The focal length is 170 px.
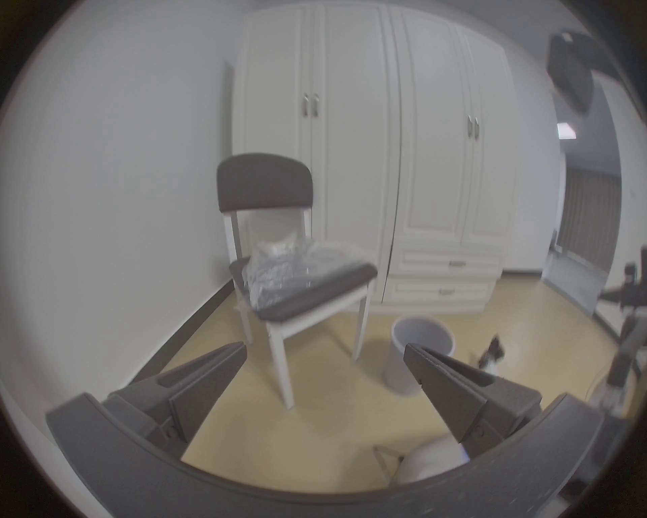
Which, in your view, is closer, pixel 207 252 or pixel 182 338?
pixel 182 338

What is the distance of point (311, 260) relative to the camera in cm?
43.7

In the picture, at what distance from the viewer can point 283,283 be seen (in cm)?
35.9

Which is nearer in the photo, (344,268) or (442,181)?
(344,268)

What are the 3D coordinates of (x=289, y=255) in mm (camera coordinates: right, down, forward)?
(-95, -13, 486)

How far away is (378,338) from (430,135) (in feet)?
3.30

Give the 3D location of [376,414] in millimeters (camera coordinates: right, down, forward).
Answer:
(181, 529, 457)

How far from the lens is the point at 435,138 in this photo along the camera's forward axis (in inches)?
24.36

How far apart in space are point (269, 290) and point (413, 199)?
29.45 inches

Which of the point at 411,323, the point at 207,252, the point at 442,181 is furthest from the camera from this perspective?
the point at 207,252

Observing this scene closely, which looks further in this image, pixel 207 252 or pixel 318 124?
pixel 207 252

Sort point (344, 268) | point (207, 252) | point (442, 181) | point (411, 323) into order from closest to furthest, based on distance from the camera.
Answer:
point (344, 268) < point (411, 323) < point (442, 181) < point (207, 252)

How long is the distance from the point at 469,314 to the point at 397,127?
1.18 m

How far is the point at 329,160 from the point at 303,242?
40.9cm

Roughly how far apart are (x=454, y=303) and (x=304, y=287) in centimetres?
103.7

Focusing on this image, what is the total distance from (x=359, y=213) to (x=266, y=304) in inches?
24.36

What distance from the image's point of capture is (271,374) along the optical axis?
610 millimetres

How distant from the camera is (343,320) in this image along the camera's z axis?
37.19 inches

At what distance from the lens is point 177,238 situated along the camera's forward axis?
681 millimetres

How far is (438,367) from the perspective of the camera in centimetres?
6.1

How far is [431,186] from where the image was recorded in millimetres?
708

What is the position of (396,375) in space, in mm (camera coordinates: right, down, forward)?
(256, 403, 514)

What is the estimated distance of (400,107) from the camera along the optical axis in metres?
0.59
